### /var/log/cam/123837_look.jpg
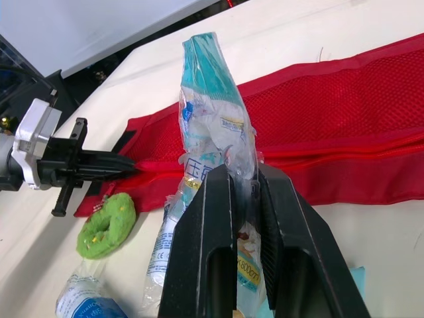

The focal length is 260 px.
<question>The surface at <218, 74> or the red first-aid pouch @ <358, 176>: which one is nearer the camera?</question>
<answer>The surface at <218, 74>.</answer>
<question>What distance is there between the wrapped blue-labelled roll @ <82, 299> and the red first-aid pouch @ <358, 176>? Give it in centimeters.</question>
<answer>~22.3cm.</answer>
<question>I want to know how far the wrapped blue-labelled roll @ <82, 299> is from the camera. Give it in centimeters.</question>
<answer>~19.8cm.</answer>
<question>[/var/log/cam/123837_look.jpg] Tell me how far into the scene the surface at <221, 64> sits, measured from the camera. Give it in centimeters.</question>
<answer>~10.0cm.</answer>
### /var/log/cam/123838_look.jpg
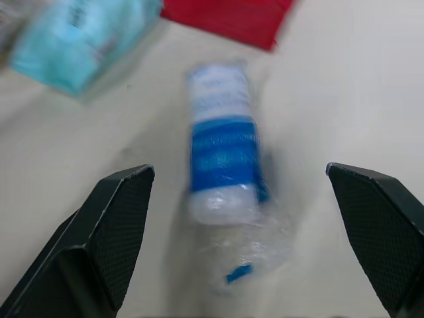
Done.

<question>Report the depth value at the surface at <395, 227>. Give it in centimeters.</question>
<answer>~6.5cm.</answer>
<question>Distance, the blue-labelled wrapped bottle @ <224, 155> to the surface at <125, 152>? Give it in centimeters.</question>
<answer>~6.0cm.</answer>
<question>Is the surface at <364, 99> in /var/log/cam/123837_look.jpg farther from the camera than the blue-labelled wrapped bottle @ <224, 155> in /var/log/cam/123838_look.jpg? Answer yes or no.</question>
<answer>Yes.</answer>
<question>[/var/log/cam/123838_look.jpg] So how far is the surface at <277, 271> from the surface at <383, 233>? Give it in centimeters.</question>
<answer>~5.1cm.</answer>
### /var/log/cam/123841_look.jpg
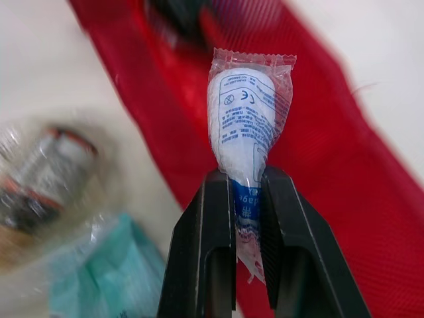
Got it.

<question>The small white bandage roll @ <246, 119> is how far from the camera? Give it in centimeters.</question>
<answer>~8.9cm.</answer>
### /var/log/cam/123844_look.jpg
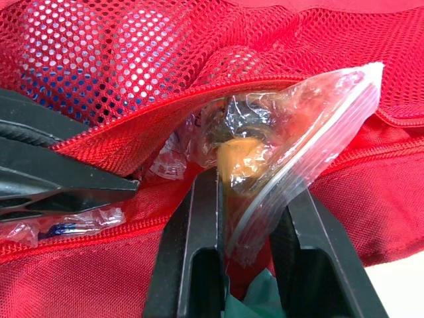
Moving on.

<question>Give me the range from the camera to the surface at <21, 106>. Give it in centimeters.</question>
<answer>~7.3cm.</answer>
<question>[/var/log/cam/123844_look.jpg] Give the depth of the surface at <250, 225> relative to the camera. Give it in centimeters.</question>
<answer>~7.0cm.</answer>
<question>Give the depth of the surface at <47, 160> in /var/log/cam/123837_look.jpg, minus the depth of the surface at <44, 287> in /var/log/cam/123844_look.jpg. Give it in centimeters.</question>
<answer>18.0cm.</answer>
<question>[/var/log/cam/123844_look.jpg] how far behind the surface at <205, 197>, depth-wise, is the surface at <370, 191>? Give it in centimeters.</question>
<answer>~2.2cm.</answer>
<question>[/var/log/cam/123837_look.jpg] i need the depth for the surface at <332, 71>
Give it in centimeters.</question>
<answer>~25.9cm.</answer>
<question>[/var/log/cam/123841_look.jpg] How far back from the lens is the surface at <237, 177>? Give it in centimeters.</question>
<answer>~8.0cm.</answer>
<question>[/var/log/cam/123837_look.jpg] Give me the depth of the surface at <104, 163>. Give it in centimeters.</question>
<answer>~30.3cm.</answer>
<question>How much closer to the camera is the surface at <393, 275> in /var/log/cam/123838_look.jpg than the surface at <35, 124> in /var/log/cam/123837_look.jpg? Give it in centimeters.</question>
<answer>18.2cm.</answer>
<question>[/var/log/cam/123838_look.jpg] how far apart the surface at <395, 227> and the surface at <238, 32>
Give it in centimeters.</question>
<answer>~16.2cm.</answer>
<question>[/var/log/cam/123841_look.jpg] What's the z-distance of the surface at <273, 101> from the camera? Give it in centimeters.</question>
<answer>~10.2cm.</answer>
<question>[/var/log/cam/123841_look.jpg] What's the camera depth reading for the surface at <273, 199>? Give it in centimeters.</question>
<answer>~6.7cm.</answer>
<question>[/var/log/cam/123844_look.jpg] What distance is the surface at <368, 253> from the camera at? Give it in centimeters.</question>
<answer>~8.9cm.</answer>
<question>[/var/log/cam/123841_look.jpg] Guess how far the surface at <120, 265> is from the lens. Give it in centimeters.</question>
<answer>~11.9cm.</answer>
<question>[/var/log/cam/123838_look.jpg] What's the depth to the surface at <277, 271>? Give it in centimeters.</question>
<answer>~10.8cm.</answer>
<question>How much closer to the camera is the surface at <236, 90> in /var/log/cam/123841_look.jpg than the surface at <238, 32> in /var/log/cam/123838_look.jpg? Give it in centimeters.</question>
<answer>8.7cm.</answer>
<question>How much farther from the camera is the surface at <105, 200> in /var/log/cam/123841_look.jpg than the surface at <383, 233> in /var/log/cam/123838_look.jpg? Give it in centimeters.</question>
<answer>6.0cm.</answer>
